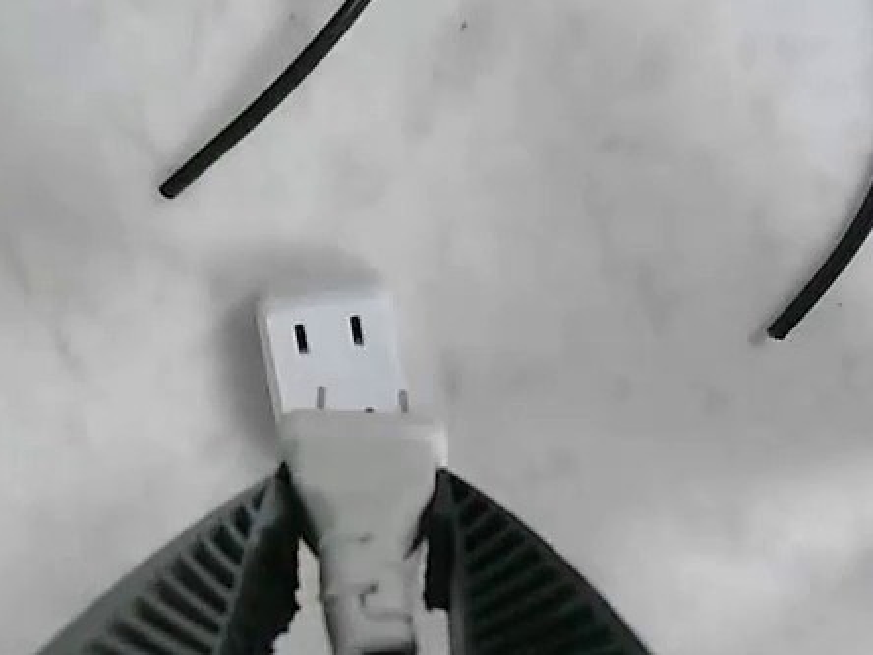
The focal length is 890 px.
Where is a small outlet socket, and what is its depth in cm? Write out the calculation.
Pixel: (327, 353)
Edges: (264, 362), (397, 346)
Size in the image = √((397 − 264)² + (362 − 346)²) = 134 px
Real size ≈ 3.2 cm
Depth = focal length × real size ÷ size in the image = 890 × 3.2 ÷ 134 = 21.3 cm
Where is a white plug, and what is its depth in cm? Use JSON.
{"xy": [354, 563], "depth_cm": 11.2}
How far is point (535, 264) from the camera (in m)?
0.221
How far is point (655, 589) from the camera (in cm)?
24.2
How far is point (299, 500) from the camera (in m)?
0.120
